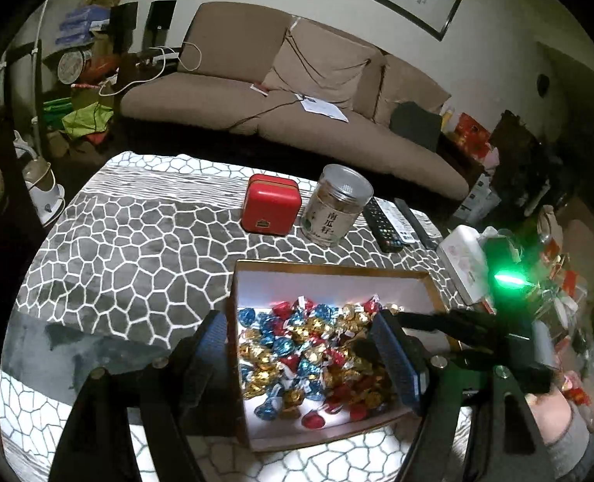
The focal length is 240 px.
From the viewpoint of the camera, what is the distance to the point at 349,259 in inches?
14.70

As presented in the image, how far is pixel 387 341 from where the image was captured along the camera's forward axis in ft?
0.30

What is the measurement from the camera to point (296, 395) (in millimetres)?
195

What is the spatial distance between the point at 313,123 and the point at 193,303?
778 mm

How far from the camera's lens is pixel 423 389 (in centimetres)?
6.0

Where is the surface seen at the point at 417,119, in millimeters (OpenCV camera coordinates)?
(708, -735, 1164)

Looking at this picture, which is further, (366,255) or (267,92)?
(267,92)

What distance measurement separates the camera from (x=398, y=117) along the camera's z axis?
1.17 metres

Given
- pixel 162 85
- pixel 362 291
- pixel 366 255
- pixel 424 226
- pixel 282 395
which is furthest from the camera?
pixel 162 85

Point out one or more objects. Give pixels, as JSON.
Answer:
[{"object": "green lamp", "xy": [509, 279]}]

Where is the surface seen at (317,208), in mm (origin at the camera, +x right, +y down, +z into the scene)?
(29, -46, 340)

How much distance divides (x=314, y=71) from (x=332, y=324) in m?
1.22

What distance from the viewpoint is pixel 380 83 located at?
3.710 ft

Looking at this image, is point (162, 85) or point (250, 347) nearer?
point (250, 347)

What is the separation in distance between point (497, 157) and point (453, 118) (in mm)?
590

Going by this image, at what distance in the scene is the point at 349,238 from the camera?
0.41m

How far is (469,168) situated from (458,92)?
2.480 feet

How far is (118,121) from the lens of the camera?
66.7cm
